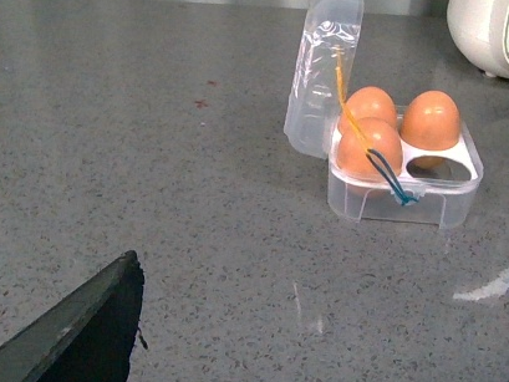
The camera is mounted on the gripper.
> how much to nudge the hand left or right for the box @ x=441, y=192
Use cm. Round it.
8 cm to the right.
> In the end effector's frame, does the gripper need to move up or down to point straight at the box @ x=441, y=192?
Down.
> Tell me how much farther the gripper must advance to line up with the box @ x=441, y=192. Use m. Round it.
~0.18 m.
